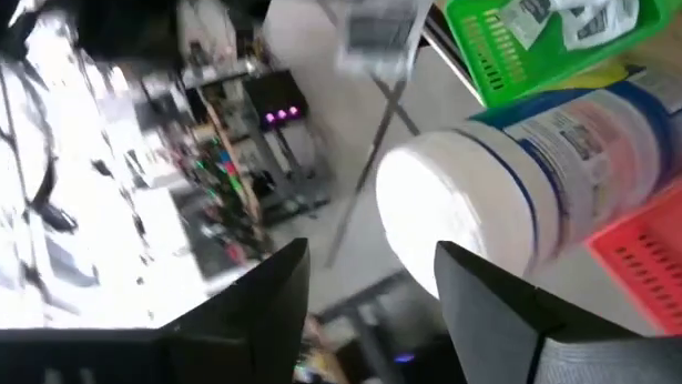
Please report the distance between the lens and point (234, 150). 360 centimetres
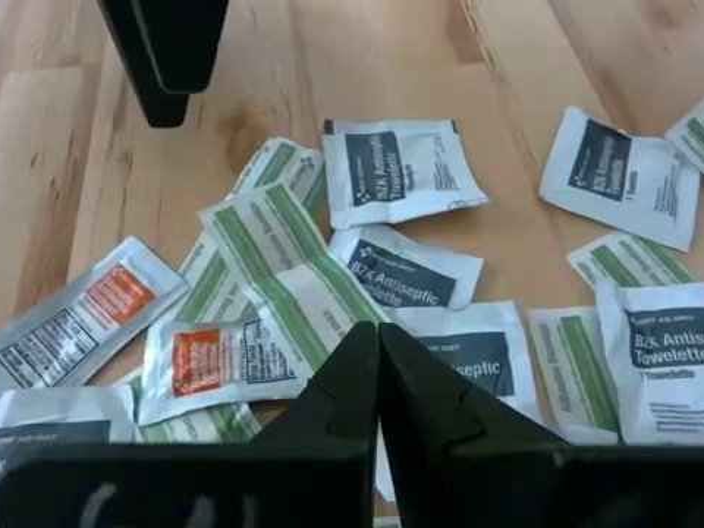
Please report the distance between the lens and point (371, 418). 6 centimetres
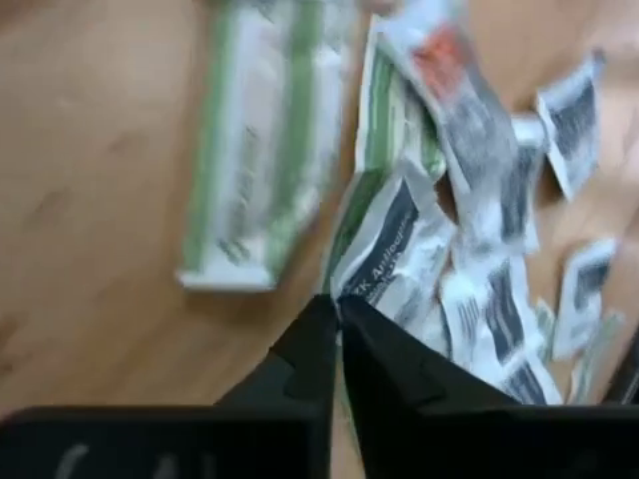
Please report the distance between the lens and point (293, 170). 9 centimetres
